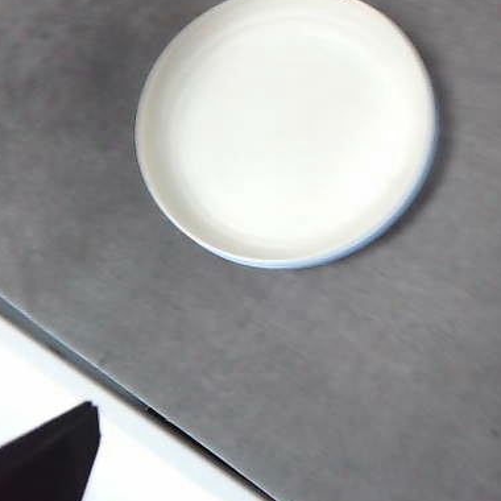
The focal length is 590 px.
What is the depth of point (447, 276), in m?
0.390
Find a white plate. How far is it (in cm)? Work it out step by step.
Pixel: (285, 132)
Endpoints: (136, 127), (435, 127)
Span in the image = 435 − 136 = 299 px
True span ≈ 21.3 cm
Distance = focal length × true span ÷ span in the image = 590 × 21.3 ÷ 299 = 42.0 cm
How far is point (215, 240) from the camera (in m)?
0.404
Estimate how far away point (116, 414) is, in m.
0.407
